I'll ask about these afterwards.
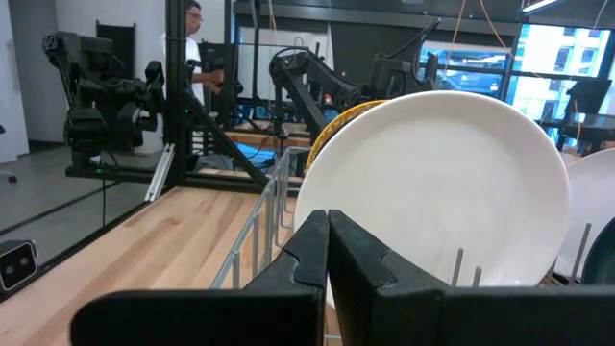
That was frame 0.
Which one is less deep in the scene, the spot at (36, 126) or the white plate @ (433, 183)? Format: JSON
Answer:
{"answer": "white plate @ (433, 183)"}
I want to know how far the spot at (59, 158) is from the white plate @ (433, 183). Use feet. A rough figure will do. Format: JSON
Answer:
{"answer_ft": 17}
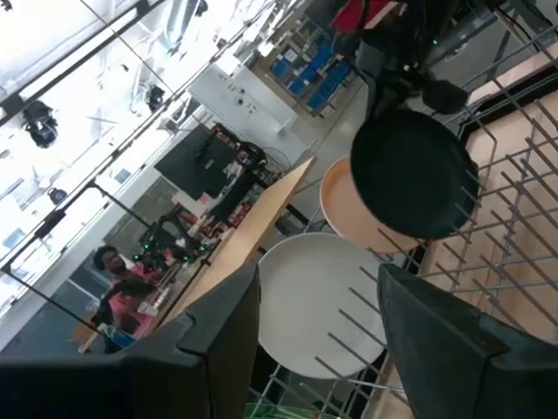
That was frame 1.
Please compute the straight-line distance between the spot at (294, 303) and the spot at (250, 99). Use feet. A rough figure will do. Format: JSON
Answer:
{"answer_ft": 16}
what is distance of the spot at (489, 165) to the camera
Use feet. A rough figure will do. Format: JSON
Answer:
{"answer_ft": 2}
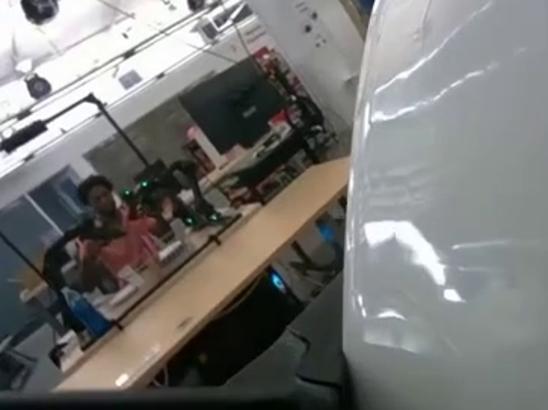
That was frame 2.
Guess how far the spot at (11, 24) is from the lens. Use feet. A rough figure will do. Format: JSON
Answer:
{"answer_ft": 13}
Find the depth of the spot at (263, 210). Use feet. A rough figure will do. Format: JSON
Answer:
{"answer_ft": 9}
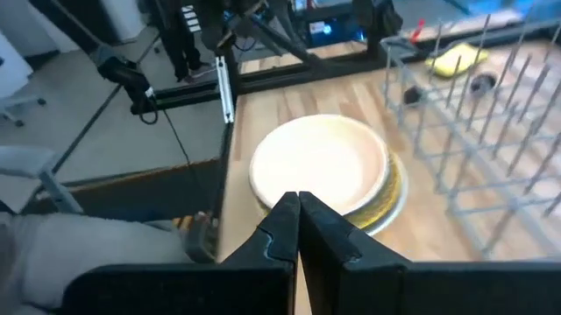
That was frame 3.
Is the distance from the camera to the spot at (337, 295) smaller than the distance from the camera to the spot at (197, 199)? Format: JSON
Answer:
{"answer": true}
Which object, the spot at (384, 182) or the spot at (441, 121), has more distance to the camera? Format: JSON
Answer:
{"answer": "spot at (441, 121)"}
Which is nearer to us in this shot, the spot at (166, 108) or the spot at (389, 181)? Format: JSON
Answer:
{"answer": "spot at (389, 181)"}
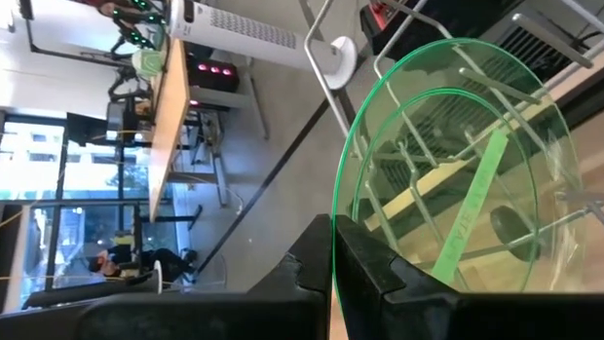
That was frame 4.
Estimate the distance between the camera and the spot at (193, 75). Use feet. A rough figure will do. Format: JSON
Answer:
{"answer_ft": 10}
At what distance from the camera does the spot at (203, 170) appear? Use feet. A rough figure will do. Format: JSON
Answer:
{"answer_ft": 13}
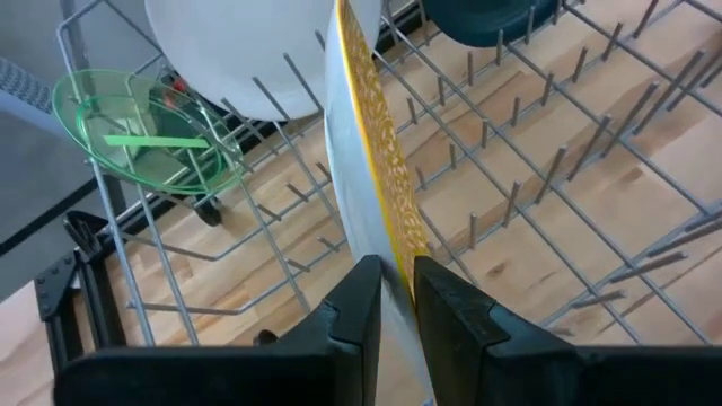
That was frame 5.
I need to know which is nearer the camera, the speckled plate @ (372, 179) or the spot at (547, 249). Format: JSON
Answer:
{"answer": "speckled plate @ (372, 179)"}
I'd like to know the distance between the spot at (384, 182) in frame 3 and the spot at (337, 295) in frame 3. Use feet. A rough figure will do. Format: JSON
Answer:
{"answer_ft": 1}
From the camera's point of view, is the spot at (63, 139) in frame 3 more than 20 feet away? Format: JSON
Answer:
{"answer": false}
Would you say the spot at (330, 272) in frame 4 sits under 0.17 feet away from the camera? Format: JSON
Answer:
{"answer": false}
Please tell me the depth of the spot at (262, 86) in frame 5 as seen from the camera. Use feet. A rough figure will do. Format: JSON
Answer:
{"answer_ft": 1}
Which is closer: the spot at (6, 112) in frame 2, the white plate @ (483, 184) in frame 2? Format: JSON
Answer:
{"answer": "white plate @ (483, 184) in frame 2"}
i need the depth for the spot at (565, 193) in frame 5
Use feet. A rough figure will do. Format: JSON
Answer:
{"answer_ft": 1}
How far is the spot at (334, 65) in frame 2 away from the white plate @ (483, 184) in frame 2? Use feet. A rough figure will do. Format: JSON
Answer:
{"answer_ft": 19}
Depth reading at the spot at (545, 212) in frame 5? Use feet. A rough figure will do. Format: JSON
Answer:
{"answer_ft": 1}
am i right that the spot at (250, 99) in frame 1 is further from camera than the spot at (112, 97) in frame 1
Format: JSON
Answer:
{"answer": true}
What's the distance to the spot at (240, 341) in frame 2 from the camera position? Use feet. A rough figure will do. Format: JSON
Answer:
{"answer_ft": 8}
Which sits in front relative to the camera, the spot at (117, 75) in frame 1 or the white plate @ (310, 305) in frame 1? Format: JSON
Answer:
{"answer": "white plate @ (310, 305) in frame 1"}
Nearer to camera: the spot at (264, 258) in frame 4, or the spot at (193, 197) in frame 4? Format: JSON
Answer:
{"answer": "spot at (264, 258) in frame 4"}
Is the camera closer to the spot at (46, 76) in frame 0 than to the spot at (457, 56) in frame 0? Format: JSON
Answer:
{"answer": true}
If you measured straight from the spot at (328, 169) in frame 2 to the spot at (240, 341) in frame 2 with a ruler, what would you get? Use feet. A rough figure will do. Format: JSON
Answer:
{"answer_ft": 3}
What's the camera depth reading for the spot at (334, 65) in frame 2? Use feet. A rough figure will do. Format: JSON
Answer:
{"answer_ft": 18}
